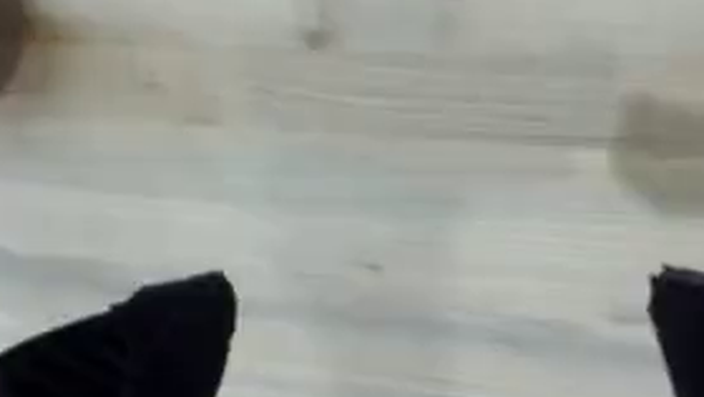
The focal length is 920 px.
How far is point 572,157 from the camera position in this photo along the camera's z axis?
461mm

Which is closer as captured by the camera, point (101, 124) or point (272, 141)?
point (272, 141)

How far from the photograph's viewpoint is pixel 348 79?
509 millimetres

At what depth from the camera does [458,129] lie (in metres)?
0.49

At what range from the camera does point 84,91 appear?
59.0 cm

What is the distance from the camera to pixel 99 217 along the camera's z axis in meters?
0.60

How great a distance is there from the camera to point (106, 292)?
613 millimetres

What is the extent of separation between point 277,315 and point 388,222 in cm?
9.7

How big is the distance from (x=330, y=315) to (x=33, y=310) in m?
0.23

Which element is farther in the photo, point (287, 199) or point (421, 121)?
point (287, 199)

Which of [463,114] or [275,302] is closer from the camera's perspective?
[463,114]

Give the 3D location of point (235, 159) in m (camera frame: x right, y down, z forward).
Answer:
(-0.068, -0.023, 0.550)

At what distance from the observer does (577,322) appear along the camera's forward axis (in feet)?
1.56

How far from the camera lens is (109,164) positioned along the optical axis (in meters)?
0.59

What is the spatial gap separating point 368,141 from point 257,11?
0.319 feet

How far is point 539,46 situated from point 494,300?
138 mm

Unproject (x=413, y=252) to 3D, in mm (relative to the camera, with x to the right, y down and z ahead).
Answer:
(35, 30, 510)
